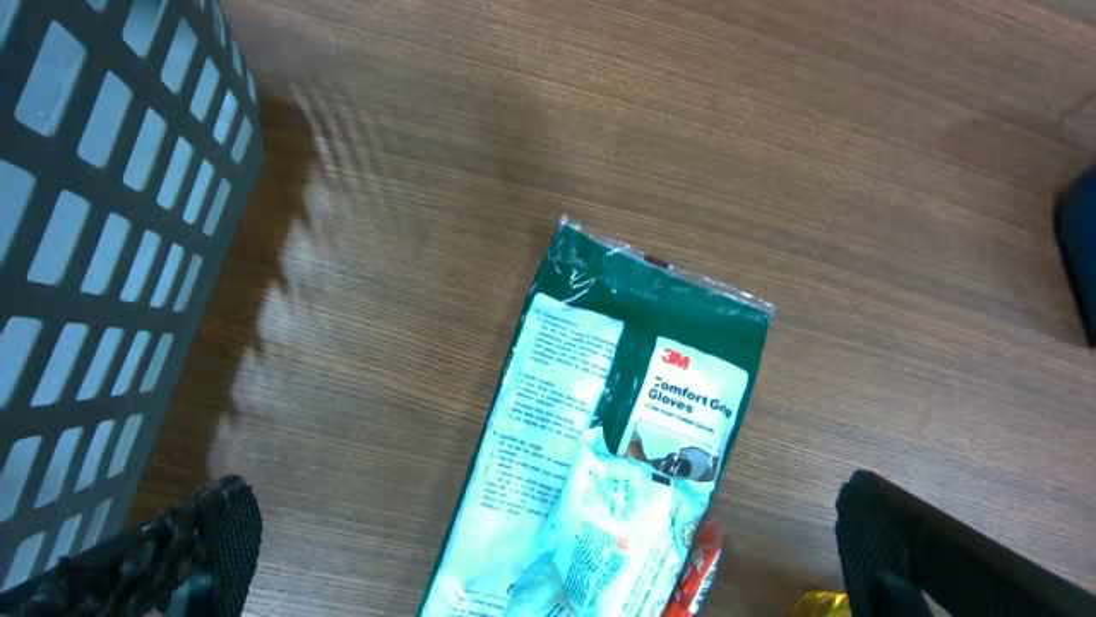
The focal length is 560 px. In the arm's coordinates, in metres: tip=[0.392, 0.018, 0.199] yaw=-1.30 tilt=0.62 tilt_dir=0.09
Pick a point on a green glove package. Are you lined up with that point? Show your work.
Green glove package: at (629, 371)
Spot straight below the gripper: (500, 430)
Gap right in the picture ~ 0.068 m
Gap up in the picture ~ 0.031 m
Picture right, in the arm's axes = (cos(yaw), sin(yaw)) = (cos(-1.30), sin(-1.30)) = (0.267, -0.964)
Picture up, in the arm's axes = (-sin(yaw), cos(yaw)) = (0.964, 0.267)
Move = gap right * picture right + gap up * picture up = 0.068 * (0.267, -0.964) + 0.031 * (0.964, 0.267) = (0.048, -0.057) m
New position = tip + move = (0.392, 0.018) + (0.048, -0.057) = (0.440, -0.039) m
Length of the move = sqrt(0.048**2 + (-0.057)**2) = 0.075 m
Lined up (within 0.02 m)? 0.075 >= 0.02, so no
